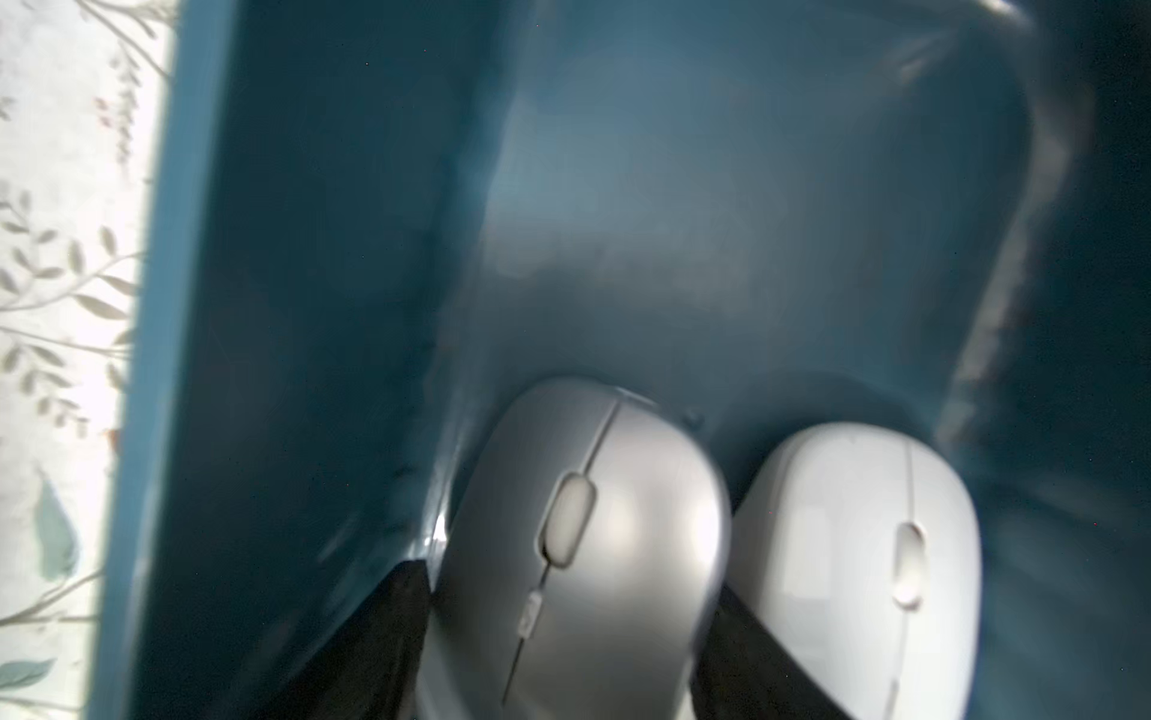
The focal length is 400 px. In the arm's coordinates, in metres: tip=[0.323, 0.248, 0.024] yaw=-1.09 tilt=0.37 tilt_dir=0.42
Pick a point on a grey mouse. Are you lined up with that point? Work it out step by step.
Grey mouse: at (585, 556)
Going straight down, the gripper lands at: (560, 582)
Error right in the image ≈ 0.005 m
Error up in the image ≈ 0.018 m
Image right, in the arm's axes = (cos(yaw), sin(yaw)) = (cos(-1.09), sin(-1.09)) = (0.462, -0.887)
Image up, in the arm's axes = (-sin(yaw), cos(yaw)) = (0.887, 0.462)
Move = error right · image right + error up · image up = 0.005 · (0.462, -0.887) + 0.018 · (0.887, 0.462) = (0.018, 0.004) m
Target = tip + move = (0.323, 0.248) + (0.018, 0.004) = (0.341, 0.252) m
Length of the move = √(0.018² + 0.004²) = 0.018 m
Lined up (within 0.02 m)? 0.018 < 0.02, so yes
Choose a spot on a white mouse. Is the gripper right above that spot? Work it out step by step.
White mouse: at (853, 566)
Going straight down, the gripper lands at: (560, 582)
Error right in the image ≈ 0.065 m
Error up in the image ≈ 0.008 m
Image right, in the arm's axes = (cos(yaw), sin(yaw)) = (cos(-1.09), sin(-1.09)) = (0.462, -0.887)
Image up, in the arm's axes = (-sin(yaw), cos(yaw)) = (0.887, 0.462)
Move = error right · image right + error up · image up = 0.065 · (0.462, -0.887) + 0.008 · (0.887, 0.462) = (0.037, -0.054) m
Target = tip + move = (0.323, 0.248) + (0.037, -0.054) = (0.360, 0.194) m
Length of the move = √(0.037² + (-0.054)²) = 0.065 m
Lined up (within 0.02 m)? 0.065 ≥ 0.02, so no
